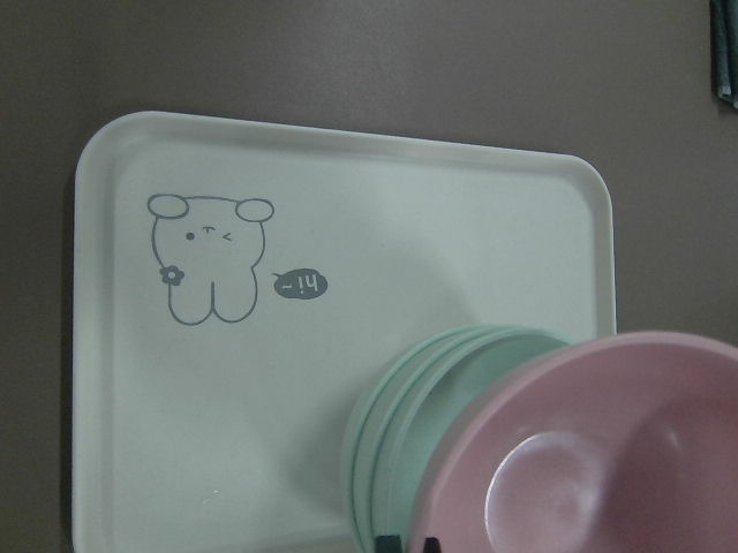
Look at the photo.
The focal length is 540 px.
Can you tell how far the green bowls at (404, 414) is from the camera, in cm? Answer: 24.4 cm
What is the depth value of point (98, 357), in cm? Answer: 24.2 cm
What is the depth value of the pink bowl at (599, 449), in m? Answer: 0.232 m
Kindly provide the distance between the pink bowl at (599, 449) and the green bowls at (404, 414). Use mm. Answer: 85 mm
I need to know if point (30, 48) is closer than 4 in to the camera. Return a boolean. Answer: false
